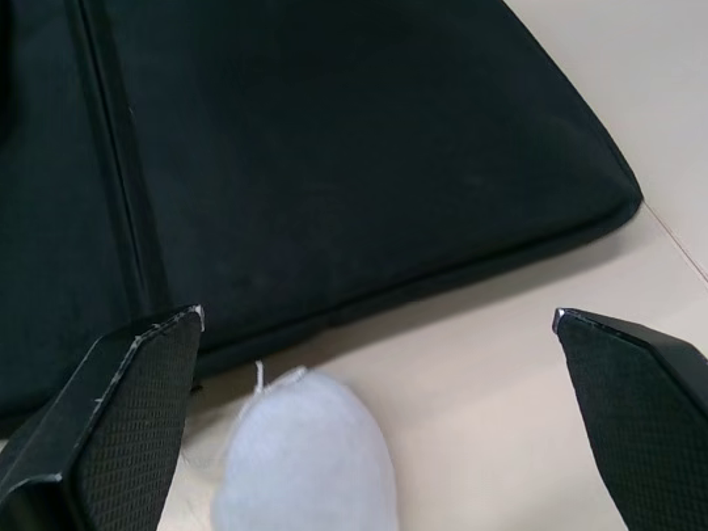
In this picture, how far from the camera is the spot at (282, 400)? 17.2 cm
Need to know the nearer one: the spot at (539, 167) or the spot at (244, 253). the spot at (244, 253)
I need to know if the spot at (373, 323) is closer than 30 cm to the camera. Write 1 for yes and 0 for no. 1
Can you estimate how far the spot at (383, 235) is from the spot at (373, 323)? 3.8 cm
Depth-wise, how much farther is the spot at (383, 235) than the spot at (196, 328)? 9.9 cm
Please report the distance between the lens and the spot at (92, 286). 18.0 cm
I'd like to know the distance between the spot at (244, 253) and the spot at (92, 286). 5.6 cm
